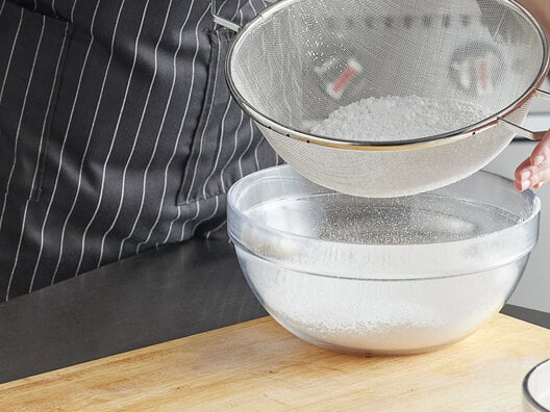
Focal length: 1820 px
camera-to-strainer rim at (394, 143) distance (m)	1.4
the clear bowl at (380, 259) or the fine mesh strainer at (381, 68) farther away	fine mesh strainer
the clear bowl at (380, 259) length estimate (m)	0.2
depth at the bowl rim at (379, 249) (m)	1.4
